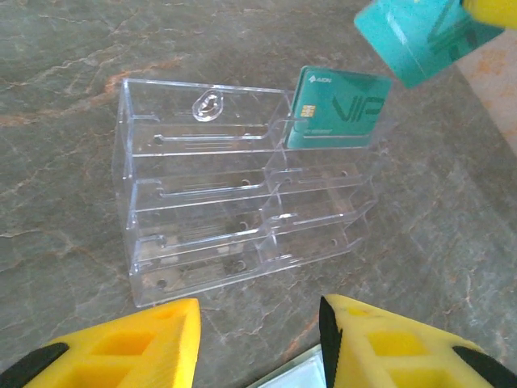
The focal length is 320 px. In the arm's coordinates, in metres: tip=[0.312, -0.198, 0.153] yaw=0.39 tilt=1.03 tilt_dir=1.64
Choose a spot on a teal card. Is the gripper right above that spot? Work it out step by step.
Teal card: at (418, 36)
Going straight down, the gripper lands at: (161, 342)
Gap right in the picture ≈ 0.075 m
Gap up in the picture ≈ 0.132 m
Picture right, in the arm's axes = (cos(yaw), sin(yaw)) = (cos(0.39), sin(0.39)) = (0.925, 0.380)
Picture up, in the arm's axes = (-sin(yaw), cos(yaw)) = (-0.380, 0.925)
Move = gap right × picture right + gap up × picture up = 0.075 × (0.925, 0.380) + 0.132 × (-0.380, 0.925) = (0.019, 0.151) m
Goal = tip + move = (0.312, -0.198) + (0.019, 0.151) = (0.331, -0.047) m
Distance to move = √(0.019² + 0.151²) = 0.152 m
Lined up (within 0.02 m)? 0.152 ≥ 0.02, so no
